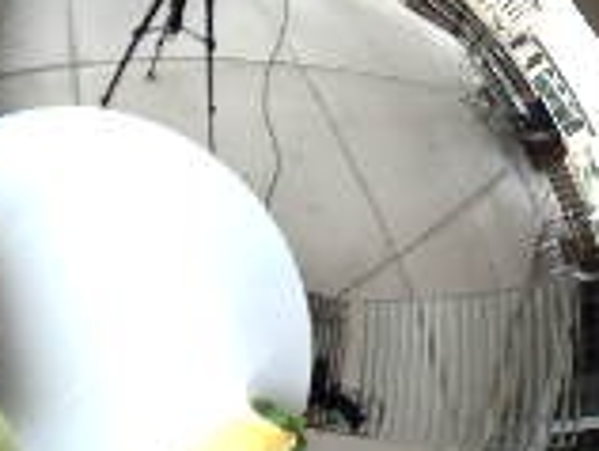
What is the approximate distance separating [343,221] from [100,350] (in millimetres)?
1519

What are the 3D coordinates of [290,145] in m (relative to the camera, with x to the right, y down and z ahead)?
(-0.050, -0.486, 1.720)

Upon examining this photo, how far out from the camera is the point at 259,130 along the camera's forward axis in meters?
1.65

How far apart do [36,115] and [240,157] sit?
3.897ft

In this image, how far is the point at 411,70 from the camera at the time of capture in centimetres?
317.5

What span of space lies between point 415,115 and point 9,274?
10.314 feet

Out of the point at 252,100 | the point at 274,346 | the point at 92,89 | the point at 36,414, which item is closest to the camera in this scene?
the point at 36,414

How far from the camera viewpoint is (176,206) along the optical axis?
1.454 feet

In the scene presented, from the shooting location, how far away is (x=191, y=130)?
4.592ft

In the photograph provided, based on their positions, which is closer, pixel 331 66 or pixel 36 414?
pixel 36 414

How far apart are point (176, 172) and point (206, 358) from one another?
314 mm

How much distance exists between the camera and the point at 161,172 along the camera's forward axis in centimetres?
44.7

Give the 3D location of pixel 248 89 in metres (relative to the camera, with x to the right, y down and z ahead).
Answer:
(-0.309, -0.888, 1.733)

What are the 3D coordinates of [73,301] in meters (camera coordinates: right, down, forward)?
(-0.310, 0.104, 0.312)

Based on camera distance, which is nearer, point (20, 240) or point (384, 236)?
point (20, 240)

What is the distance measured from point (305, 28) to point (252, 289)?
9.054ft

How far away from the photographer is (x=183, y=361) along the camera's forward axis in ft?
1.21

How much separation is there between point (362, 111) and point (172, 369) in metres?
2.32

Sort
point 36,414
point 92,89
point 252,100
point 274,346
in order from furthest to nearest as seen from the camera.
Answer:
point 252,100, point 92,89, point 274,346, point 36,414

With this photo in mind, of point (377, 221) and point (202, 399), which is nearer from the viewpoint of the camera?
point (202, 399)

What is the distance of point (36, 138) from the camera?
33.6 centimetres

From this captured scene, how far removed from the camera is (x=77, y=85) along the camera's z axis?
3.745 feet

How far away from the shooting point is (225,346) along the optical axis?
1.350 feet
